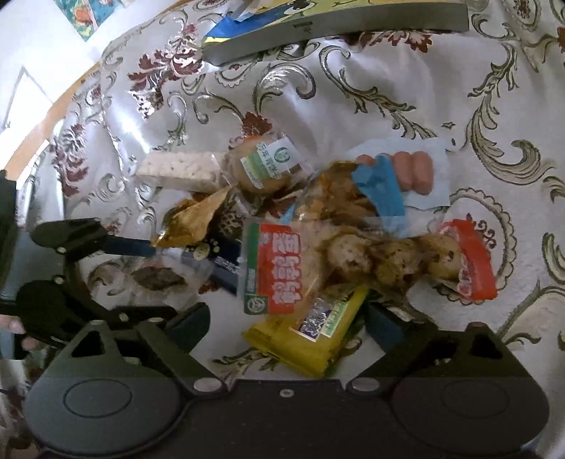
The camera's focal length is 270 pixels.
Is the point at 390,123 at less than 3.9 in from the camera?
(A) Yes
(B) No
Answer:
B
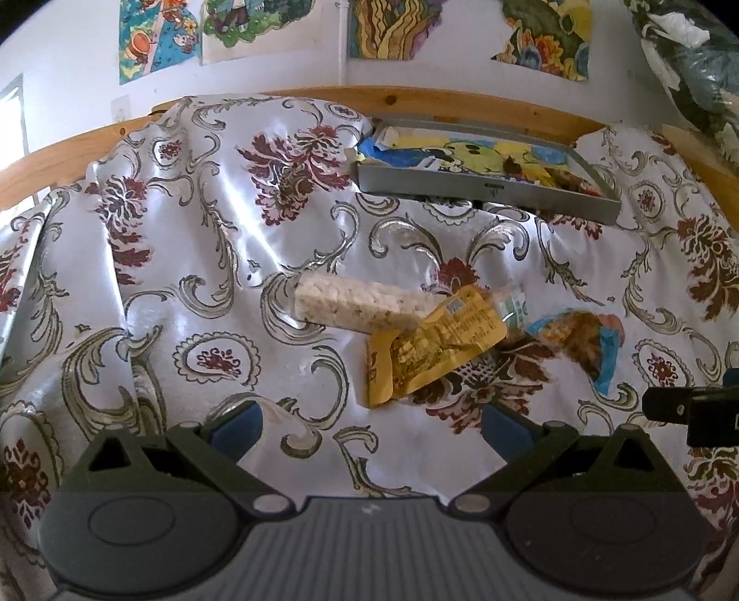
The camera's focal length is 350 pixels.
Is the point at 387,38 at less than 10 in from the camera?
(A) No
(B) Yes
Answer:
A
